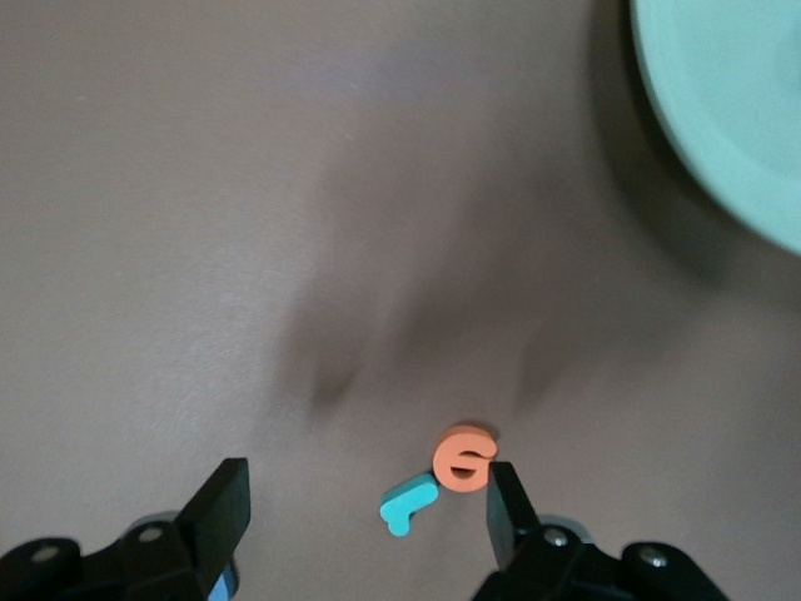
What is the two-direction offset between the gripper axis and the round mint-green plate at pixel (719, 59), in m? right by 0.125 meters, up by 0.146 meters
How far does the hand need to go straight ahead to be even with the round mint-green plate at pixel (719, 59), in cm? about 2.6 centimeters
